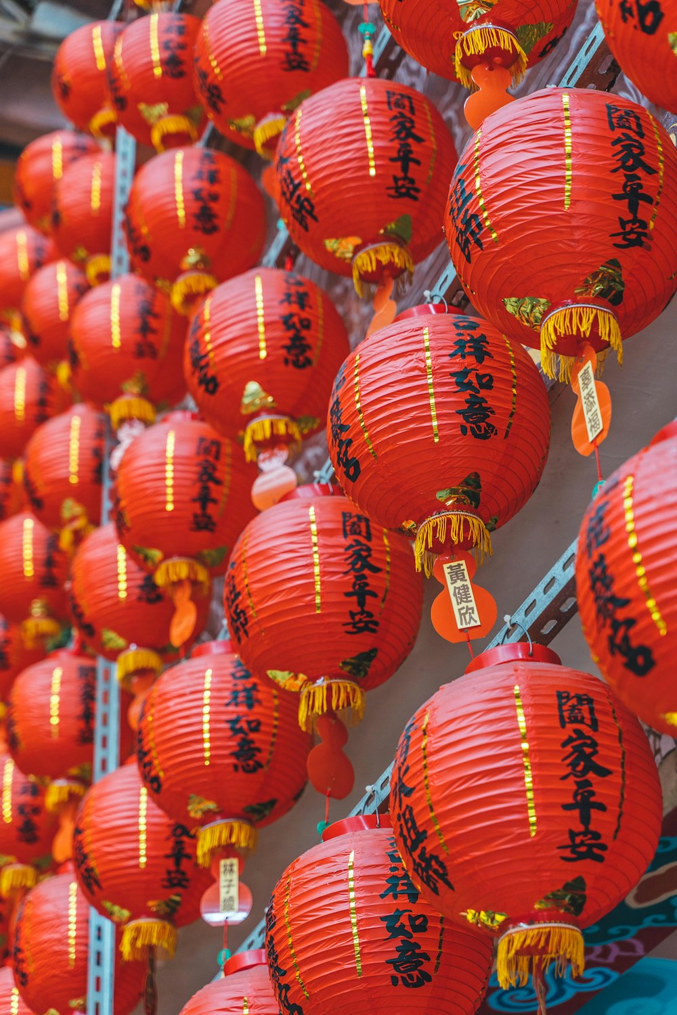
> What distance separates the hanging lantern seen at x=525, y=804 from the camera (feet)? Number only.
6.7
> How far is pixel x=600, y=288 located from the red lantern top cap seen at x=514, y=656 (feet)? Number only.
1.6
> Checking: how far is the red lantern top cap seen at x=514, y=656 from my camera right now (feet)? Number only.
7.4
> What distance separates the yellow tassel seen at x=539, y=949 from the camera (feet)? Number only.
6.9
> How much more depth does pixel x=242, y=709 have than pixel x=600, y=288 (feet)? Number only.
2.0
> What's the camera depth reading for the gold glitter stripe seen at x=527, y=763 (feet)? Number only.
6.7
> Pixel x=418, y=827 closer than 5 feet to the lens? Reply YES or NO.
NO.
> Looking at this photo, what's the depth of pixel x=296, y=596 (feet)? Number only.
8.5
